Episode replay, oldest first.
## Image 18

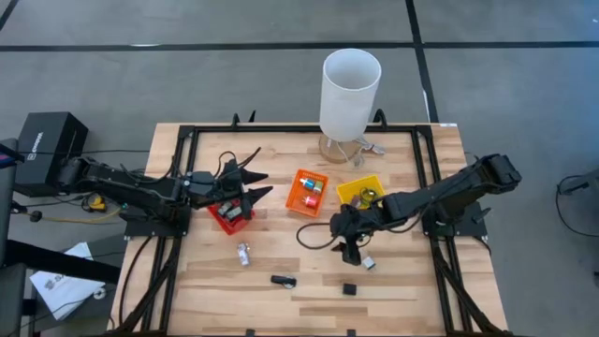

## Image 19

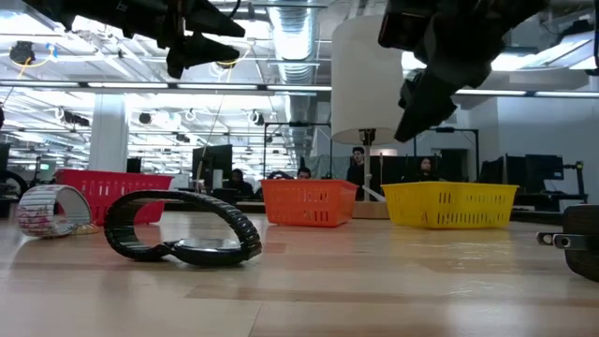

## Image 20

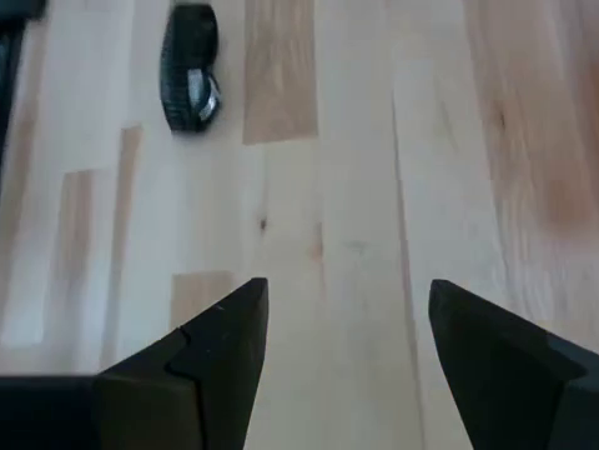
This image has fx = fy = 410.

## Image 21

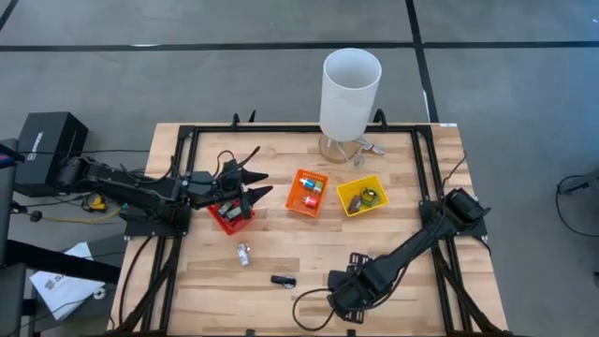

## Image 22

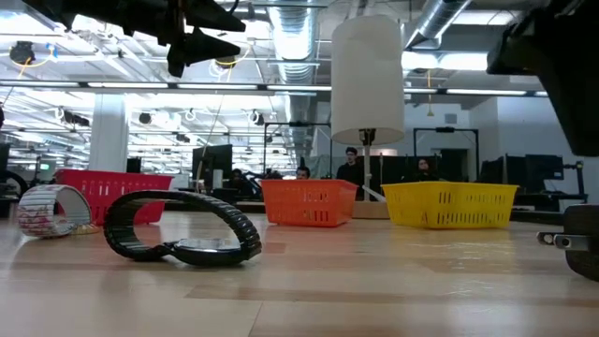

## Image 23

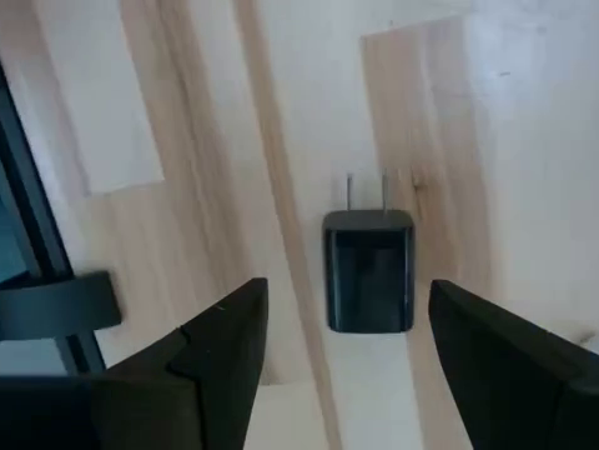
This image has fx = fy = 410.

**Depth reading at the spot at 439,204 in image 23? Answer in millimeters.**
156

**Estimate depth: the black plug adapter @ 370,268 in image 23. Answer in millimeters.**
131

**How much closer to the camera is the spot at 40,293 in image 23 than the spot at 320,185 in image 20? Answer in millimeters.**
47

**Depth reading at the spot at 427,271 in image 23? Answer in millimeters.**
162

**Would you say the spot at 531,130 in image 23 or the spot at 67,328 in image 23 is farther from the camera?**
spot at 67,328 in image 23

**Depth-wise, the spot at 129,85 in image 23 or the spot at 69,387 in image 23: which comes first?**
spot at 69,387 in image 23

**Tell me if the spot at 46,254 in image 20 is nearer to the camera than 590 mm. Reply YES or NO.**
YES

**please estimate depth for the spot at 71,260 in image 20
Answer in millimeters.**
257

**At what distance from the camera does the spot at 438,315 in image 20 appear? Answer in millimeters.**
96

